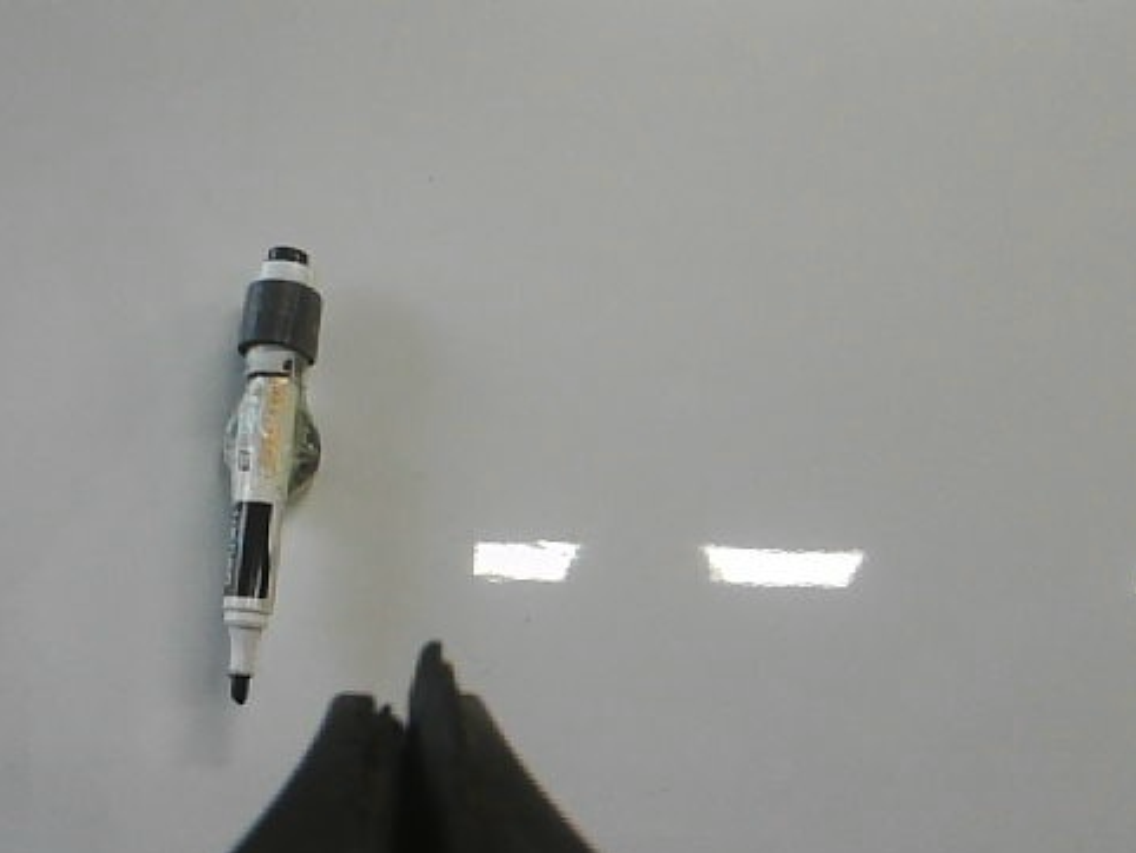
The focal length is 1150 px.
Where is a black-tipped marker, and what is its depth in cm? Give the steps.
Pixel: (267, 474)
Endpoints: (269, 616), (275, 249)
Size in pixels = √((275 - 269)² + (616 - 249)²) = 367 px
Real size ≈ 11.3 cm
Distance from the camera = focal length · real size / size in pixels = 1150 · 11.3 / 367 = 35.4 cm
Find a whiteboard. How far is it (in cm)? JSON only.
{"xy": [835, 281], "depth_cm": 38.1}
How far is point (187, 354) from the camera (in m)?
0.375
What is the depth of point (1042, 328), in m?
0.380
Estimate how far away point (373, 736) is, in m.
0.115
